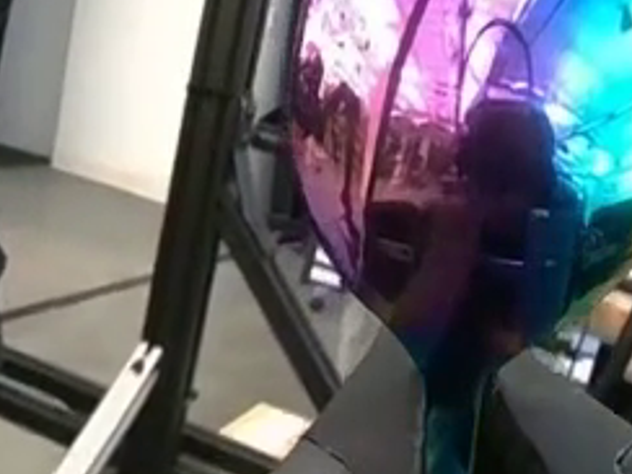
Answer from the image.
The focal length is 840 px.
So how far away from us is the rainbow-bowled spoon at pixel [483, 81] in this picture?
3.0 in or so.
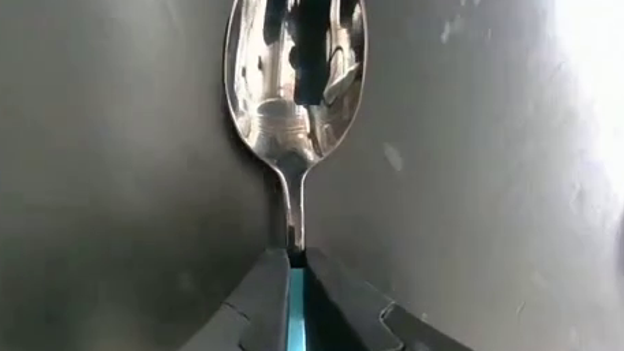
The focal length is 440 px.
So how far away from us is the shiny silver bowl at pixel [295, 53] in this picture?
4.5 in or so.
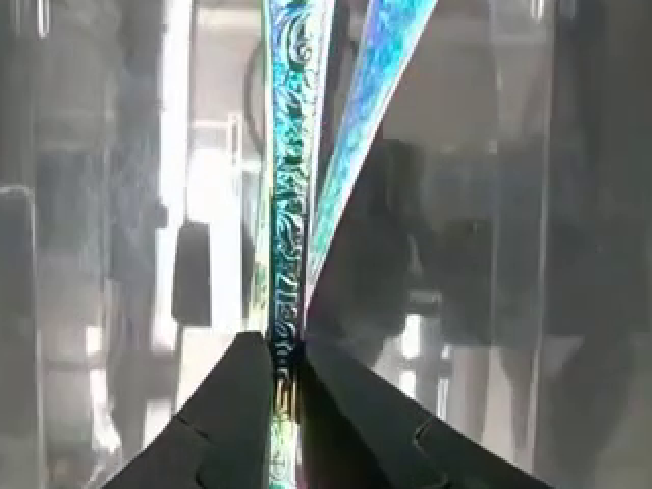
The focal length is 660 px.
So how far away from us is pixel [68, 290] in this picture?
7.7 in or so.
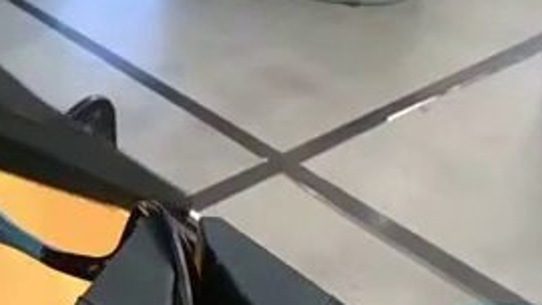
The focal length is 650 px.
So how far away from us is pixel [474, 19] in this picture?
124.8 in or so.
